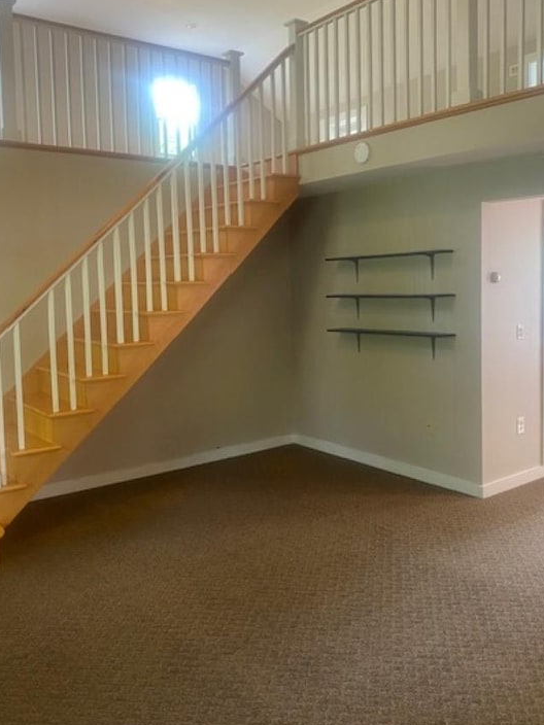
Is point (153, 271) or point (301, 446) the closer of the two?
point (153, 271)

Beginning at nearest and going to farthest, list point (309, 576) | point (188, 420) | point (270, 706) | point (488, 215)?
point (270, 706)
point (309, 576)
point (488, 215)
point (188, 420)

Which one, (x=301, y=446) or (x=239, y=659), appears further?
(x=301, y=446)

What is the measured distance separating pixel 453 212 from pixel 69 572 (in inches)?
131

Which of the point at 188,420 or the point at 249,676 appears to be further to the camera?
the point at 188,420

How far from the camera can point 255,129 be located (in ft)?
16.9

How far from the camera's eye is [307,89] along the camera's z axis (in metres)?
4.78

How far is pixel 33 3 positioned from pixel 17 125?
6.62ft

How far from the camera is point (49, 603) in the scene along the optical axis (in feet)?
10.2

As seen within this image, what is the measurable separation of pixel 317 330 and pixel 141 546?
2585 millimetres

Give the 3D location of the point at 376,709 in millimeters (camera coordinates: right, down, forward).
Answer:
(370, 1221, 2287)

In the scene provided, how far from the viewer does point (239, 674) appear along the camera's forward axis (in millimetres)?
2523

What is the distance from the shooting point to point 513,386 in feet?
14.8

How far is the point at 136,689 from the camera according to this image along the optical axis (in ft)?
8.03

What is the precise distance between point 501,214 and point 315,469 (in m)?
2.41

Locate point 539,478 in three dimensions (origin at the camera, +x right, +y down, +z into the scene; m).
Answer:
(2.01, 0.87, 4.78)

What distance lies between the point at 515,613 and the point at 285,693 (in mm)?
1162

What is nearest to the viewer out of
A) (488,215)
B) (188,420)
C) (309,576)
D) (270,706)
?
(270,706)

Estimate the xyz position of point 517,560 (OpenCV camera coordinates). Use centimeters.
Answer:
(131, 106, 341)

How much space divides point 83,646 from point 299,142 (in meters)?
3.72

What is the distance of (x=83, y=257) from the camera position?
379cm

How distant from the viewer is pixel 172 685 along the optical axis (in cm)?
246

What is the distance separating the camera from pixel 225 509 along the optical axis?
4.33 m
